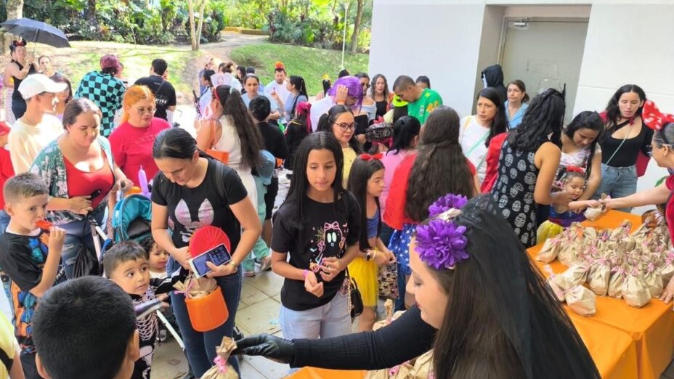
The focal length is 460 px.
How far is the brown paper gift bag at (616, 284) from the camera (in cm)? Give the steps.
Endpoints: (620, 266), (613, 297)
True size ≈ 18.9 cm
Size in the image = sqrt((620 - 613)^2 + (297 - 266)^2) = 32 px
Distance = focal length * true size / size in the image = 460 * 18.9 / 32 = 271.7 cm
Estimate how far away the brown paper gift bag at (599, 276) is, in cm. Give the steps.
Endpoints: (603, 260), (597, 295)
True size ≈ 20.9 cm
Size in the image = sqrt((603 - 597)^2 + (295 - 260)^2) = 36 px
Distance = focal length * true size / size in the image = 460 * 20.9 / 36 = 267.1 cm
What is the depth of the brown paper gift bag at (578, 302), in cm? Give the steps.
Endpoints: (581, 284), (581, 315)
True size ≈ 17.1 cm
Size in the image = 315 - 284 = 31 px
Distance = focal length * true size / size in the image = 460 * 17.1 / 31 = 253.7 cm
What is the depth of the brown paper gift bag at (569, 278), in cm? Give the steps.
Endpoints: (553, 284), (587, 264)
True size ≈ 23.7 cm
Size in the image = sqrt((587 - 553)^2 + (284 - 264)^2) = 39 px
Distance = focal length * true size / size in the image = 460 * 23.7 / 39 = 279.5 cm
